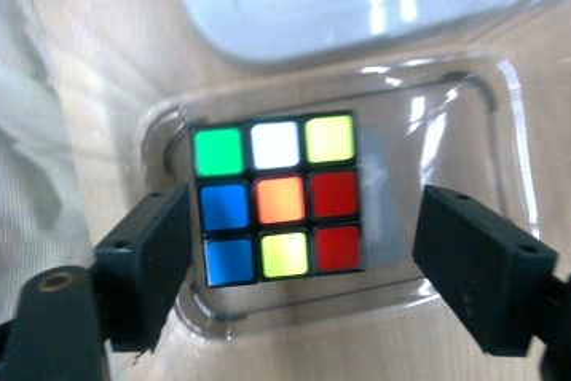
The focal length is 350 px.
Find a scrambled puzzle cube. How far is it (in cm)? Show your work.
Position in the image: (276, 196)
Endpoints: (271, 119), (286, 278)
Span in pixels = sqrt((286 - 271)^2 + (278 - 119)^2) = 160 px
Physical span ≈ 5.4 cm
Distance = focal length * physical span / span in pixels = 350 * 5.4 / 160 = 11.8 cm
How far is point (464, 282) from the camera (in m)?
0.082
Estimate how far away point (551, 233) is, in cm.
18.7
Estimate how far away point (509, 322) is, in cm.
7.1
